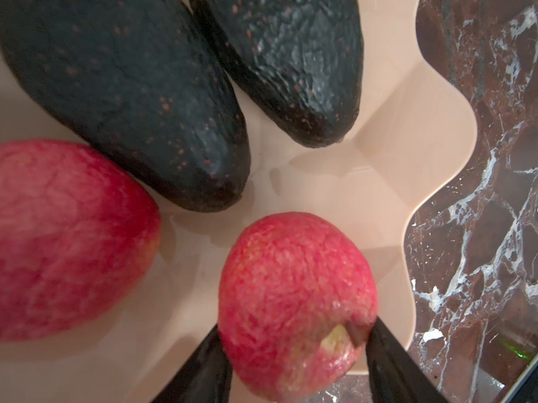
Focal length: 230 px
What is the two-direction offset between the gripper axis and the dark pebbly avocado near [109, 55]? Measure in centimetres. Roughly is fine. 5 left and 9 up
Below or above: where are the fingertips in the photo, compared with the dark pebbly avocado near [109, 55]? below
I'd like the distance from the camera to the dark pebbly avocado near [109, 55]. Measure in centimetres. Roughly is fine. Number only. 6
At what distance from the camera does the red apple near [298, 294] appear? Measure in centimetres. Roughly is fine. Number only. 7
